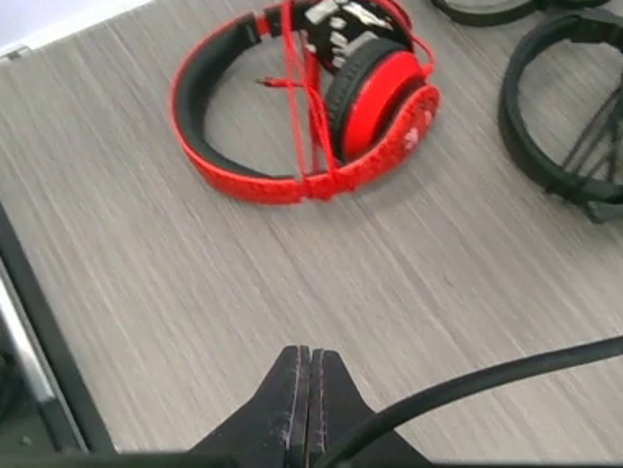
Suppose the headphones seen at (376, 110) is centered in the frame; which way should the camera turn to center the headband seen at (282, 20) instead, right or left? Left
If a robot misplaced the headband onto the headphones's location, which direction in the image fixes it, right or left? Left
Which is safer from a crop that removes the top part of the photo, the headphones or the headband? The headphones
